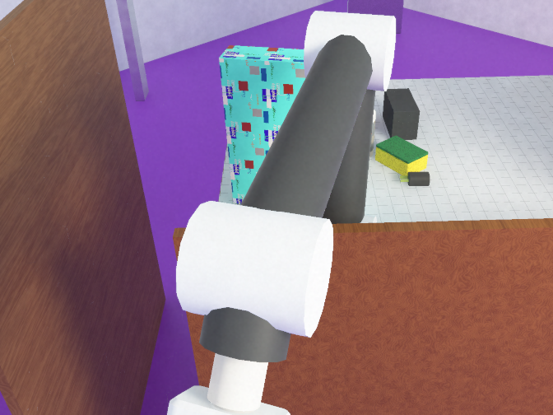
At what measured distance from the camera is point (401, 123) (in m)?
1.348

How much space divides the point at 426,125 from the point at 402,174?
23.9 cm

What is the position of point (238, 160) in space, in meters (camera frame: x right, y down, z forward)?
(-0.072, -0.090, 1.129)

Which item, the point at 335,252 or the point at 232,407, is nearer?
the point at 232,407

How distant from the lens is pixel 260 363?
1.599 feet

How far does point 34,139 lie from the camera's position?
110.3 cm

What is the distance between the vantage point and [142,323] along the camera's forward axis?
1837 mm

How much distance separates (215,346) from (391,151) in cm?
86.9

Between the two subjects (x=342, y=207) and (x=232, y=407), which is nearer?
(x=232, y=407)

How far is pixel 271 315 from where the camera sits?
461 mm

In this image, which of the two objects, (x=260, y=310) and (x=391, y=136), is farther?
(x=391, y=136)

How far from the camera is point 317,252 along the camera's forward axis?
0.462m

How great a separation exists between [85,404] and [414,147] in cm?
91.4

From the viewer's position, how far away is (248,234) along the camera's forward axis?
46.6cm

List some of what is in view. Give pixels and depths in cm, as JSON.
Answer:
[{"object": "box", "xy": [401, 114], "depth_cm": 133.5}, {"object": "charger", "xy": [416, 179], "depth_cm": 120.6}, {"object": "sponge", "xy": [401, 156], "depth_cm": 124.1}]

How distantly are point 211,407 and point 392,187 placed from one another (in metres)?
0.816

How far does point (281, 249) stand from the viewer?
1.492 ft

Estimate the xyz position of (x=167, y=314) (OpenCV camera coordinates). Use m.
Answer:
(-0.384, 0.375, 2.108)
